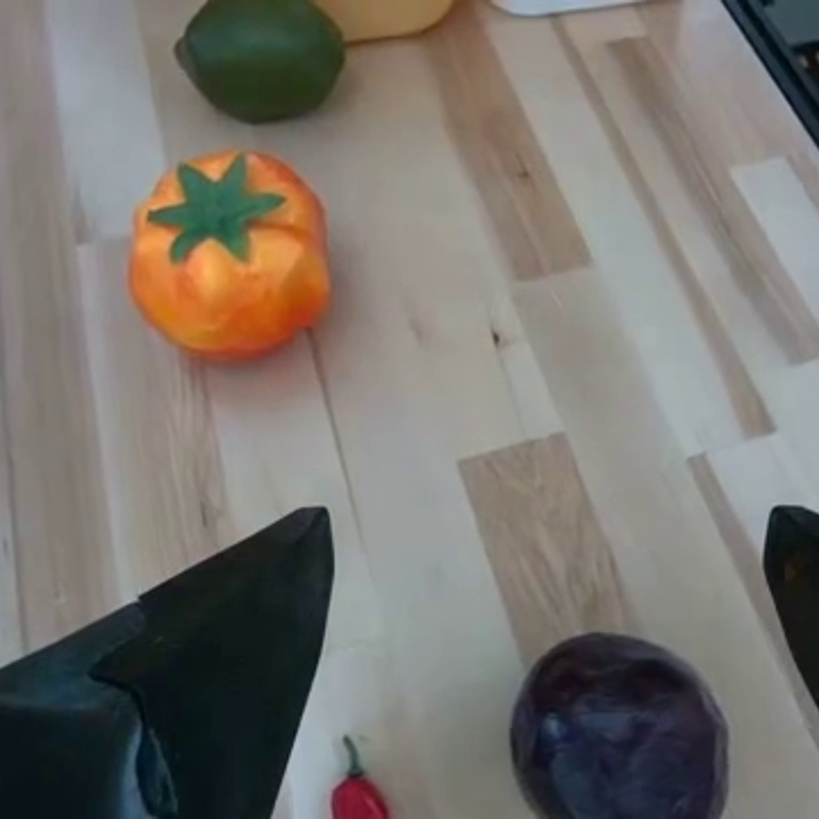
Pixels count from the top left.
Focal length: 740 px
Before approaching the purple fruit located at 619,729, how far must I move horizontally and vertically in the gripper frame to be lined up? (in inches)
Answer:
Shift 1.1 in right and 3.7 in down.
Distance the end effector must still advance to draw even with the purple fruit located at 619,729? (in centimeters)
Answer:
The purple fruit located at 619,729: 6.5 cm.
